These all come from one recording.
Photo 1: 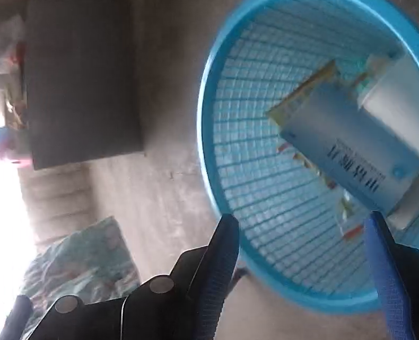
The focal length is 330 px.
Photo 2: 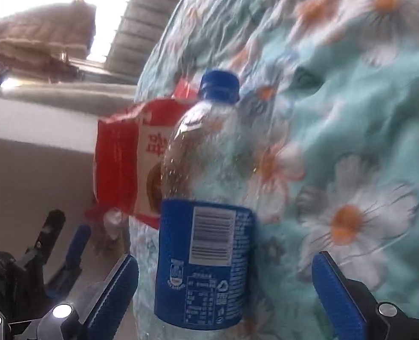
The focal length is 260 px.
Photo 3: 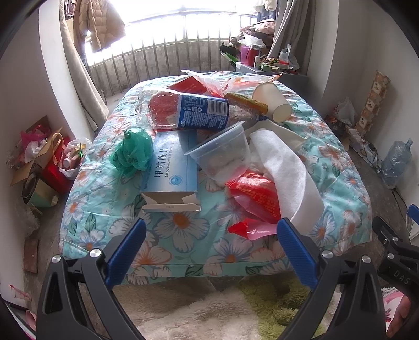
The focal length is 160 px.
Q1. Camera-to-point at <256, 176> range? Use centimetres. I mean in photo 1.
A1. 30.7

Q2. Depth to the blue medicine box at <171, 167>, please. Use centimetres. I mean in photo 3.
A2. 20.7

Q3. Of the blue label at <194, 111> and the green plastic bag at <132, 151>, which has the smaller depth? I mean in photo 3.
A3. green plastic bag

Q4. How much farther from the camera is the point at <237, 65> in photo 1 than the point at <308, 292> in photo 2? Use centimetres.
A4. 15.3

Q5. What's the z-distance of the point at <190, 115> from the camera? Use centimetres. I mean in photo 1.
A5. 75.0

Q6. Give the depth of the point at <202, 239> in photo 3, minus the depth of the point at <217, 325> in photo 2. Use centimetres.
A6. 3.9

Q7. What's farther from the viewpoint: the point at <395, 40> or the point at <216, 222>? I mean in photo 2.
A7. point at <216, 222>

